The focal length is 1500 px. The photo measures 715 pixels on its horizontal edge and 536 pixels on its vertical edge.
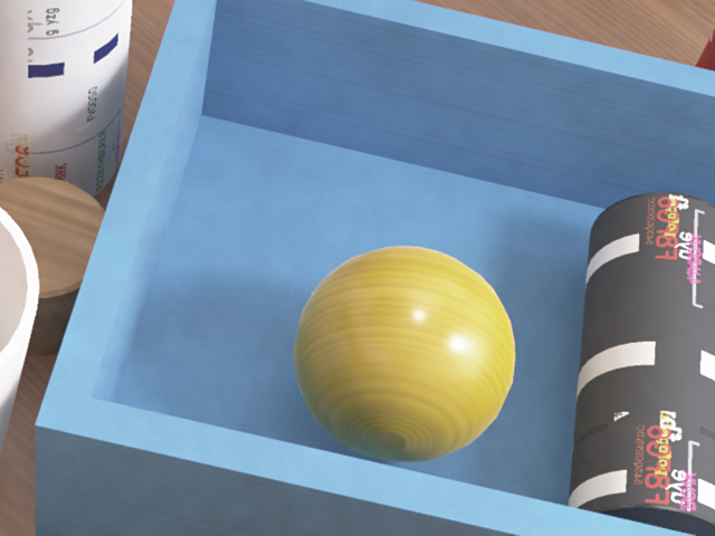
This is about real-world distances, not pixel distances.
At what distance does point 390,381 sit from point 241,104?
162mm

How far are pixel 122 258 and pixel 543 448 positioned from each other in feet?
0.547

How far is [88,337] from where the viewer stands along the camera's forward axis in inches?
17.07

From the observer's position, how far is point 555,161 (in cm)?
57.5

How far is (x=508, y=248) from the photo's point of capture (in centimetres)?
57.3

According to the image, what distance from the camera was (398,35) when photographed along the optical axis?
535 millimetres

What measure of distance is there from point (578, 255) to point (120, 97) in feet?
0.602

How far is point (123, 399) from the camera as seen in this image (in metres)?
0.506

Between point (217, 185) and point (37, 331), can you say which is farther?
point (217, 185)

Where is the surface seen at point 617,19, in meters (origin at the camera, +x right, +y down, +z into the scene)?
(0.114, -0.109, 0.661)

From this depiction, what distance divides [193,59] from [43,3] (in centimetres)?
6.3

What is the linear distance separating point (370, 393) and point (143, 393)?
0.090m

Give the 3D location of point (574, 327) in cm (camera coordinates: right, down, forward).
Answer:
(8.0, 2.2, 55.6)

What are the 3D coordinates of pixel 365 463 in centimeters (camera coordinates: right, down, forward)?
(0.2, 5.5, 42.5)

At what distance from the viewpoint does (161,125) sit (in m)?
0.484

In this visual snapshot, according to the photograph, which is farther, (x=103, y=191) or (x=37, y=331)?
(x=103, y=191)

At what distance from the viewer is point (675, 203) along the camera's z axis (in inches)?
20.83

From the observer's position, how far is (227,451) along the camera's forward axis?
0.420 m

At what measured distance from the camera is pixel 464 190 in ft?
1.921

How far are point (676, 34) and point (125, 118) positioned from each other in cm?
24.8
